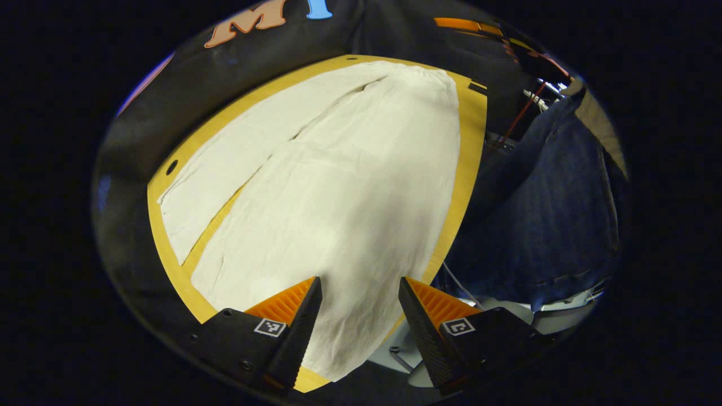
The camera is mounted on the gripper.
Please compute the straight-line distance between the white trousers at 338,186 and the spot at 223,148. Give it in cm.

Roughly 27.0 centimeters

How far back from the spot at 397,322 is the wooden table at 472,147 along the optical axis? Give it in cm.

Roughly 10.6 centimeters

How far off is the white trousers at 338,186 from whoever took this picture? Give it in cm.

Roughly 21.8 centimeters

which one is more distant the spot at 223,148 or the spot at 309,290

The spot at 223,148

